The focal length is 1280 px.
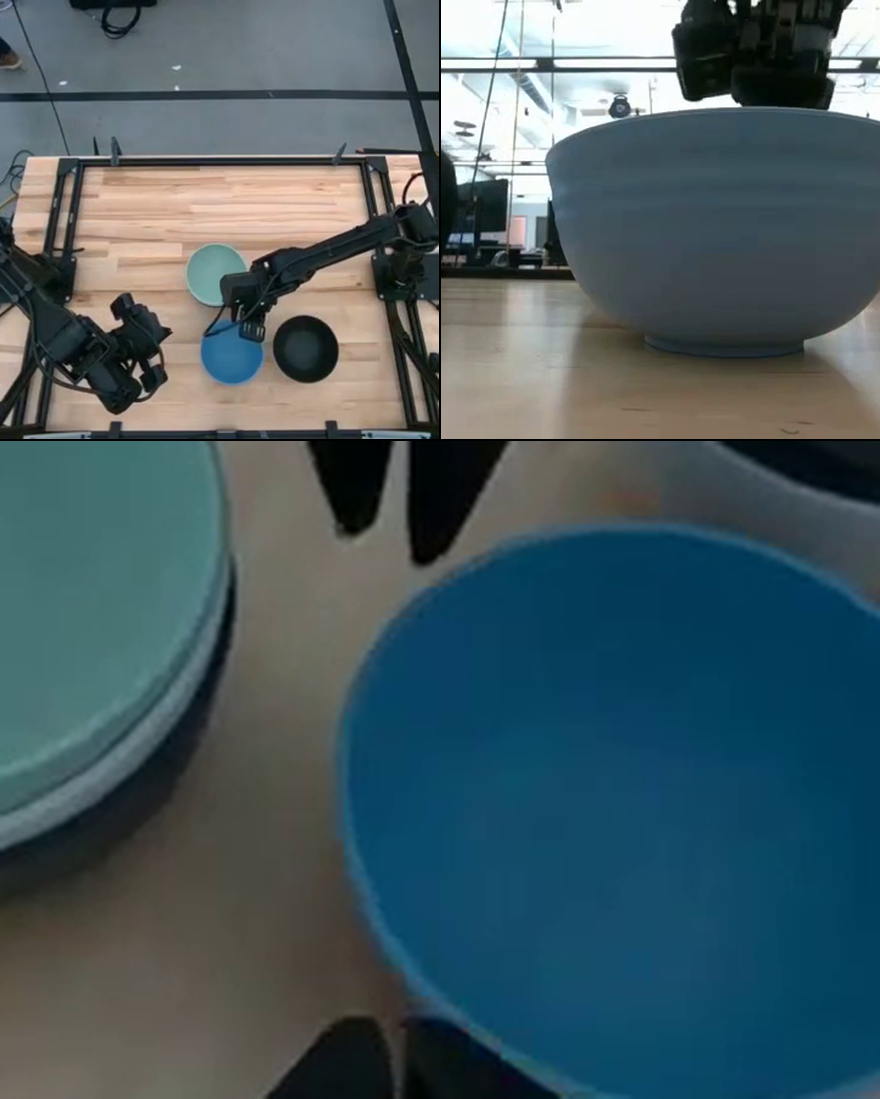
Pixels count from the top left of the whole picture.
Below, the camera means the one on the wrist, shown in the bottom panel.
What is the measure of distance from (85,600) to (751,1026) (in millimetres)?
194

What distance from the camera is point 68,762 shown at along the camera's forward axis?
0.248m

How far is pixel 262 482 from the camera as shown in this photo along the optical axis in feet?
1.376

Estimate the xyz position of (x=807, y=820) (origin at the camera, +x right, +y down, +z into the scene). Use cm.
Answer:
(9.5, 1.4, 34.9)

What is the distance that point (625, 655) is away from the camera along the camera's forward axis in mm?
351

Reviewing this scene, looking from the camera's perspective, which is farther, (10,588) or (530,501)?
(530,501)

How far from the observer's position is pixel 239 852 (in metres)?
0.356

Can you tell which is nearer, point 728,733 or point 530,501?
point 728,733

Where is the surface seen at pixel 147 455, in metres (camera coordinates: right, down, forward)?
(-0.070, -0.075, 0.303)

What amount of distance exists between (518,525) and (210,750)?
5.08 inches

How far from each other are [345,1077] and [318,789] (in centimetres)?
28.0

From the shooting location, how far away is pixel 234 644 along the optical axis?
1.274 ft

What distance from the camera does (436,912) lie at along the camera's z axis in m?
0.329

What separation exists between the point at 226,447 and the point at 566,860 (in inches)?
7.18

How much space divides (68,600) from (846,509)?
0.649 ft

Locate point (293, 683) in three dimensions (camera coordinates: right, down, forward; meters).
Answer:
(-0.045, -0.026, 0.384)

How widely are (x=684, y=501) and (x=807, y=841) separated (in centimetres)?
10.3

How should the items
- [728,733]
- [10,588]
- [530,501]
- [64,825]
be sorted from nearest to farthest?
[64,825]
[10,588]
[728,733]
[530,501]

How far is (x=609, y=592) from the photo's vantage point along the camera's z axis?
341 mm

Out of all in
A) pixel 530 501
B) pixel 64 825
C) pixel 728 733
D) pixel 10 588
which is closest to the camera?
pixel 64 825

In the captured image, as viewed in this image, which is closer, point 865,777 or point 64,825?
point 64,825

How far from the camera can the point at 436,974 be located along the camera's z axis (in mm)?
315

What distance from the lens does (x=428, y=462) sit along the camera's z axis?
294 millimetres
